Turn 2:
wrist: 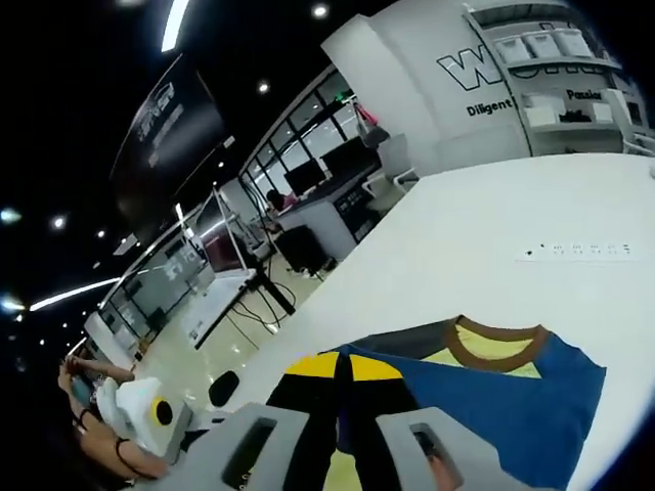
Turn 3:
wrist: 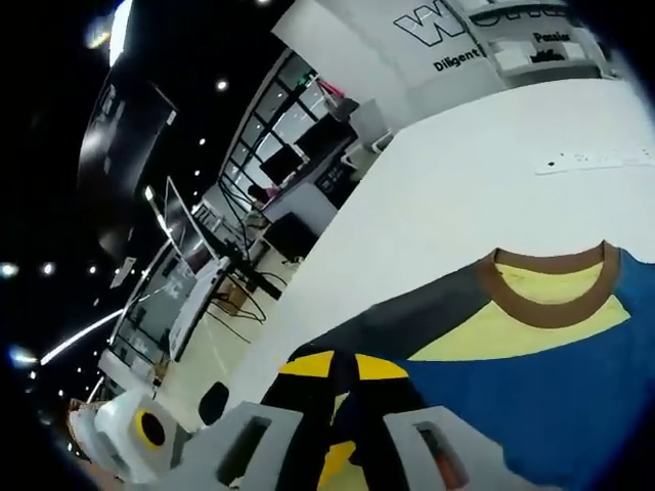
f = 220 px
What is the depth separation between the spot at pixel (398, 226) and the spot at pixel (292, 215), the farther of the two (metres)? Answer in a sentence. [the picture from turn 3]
The spot at pixel (292, 215) is farther by 2.02 m.
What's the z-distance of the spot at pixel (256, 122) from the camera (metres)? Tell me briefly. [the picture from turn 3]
About 3.52 m from the camera.
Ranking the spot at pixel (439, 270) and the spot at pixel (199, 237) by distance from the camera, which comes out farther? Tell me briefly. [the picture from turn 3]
The spot at pixel (199, 237).
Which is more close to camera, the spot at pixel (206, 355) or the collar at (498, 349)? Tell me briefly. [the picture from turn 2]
The collar at (498, 349), it seems.
